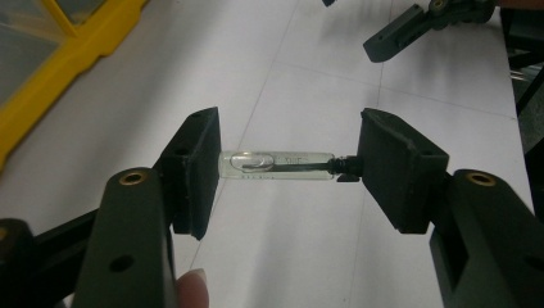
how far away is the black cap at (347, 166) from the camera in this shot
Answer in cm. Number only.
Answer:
9.2
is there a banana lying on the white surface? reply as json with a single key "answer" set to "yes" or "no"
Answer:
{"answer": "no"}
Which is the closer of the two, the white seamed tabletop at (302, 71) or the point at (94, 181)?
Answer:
point at (94, 181)
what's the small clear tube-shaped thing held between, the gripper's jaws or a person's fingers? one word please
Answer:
jaws
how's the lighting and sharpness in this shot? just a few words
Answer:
dim and a bit soft
